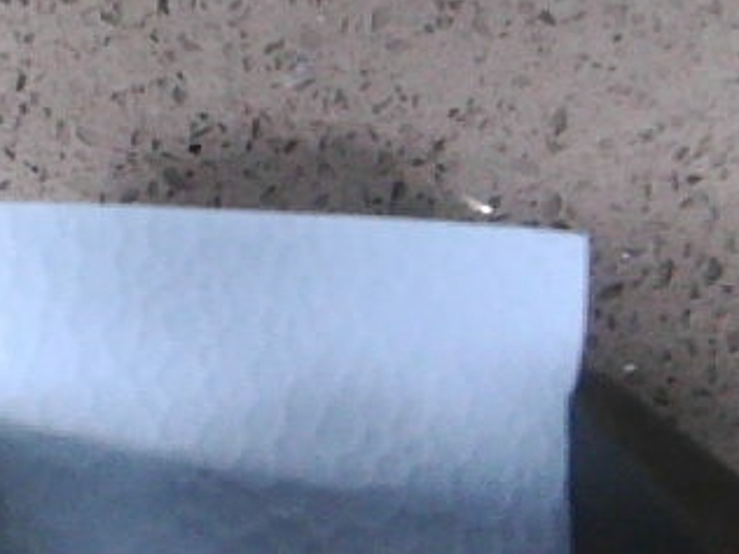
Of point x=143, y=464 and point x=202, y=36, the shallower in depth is point x=143, y=464.
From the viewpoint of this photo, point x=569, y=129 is 17.7 centimeters away.
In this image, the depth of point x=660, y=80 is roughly 17.9 centimeters.
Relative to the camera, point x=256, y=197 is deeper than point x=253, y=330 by 6.4 centimeters.
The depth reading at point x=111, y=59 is 17.3 centimeters.
